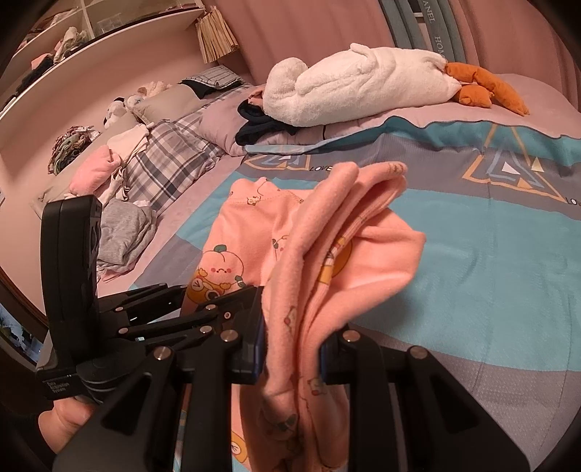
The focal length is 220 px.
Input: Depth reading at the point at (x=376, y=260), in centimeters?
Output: 10.7 cm.
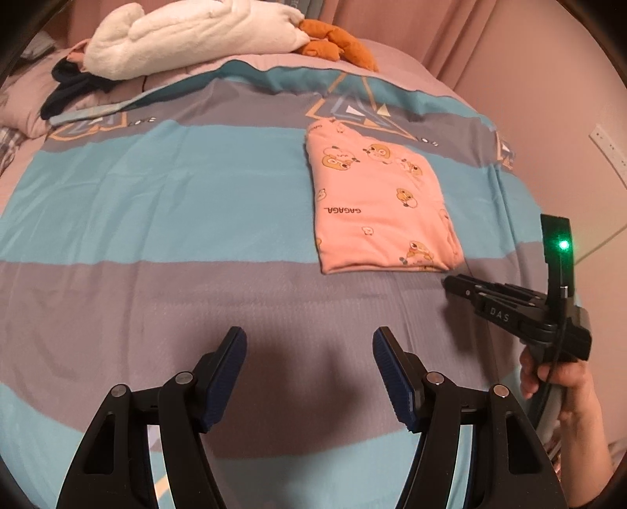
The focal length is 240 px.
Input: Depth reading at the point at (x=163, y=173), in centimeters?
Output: 23.7 cm.
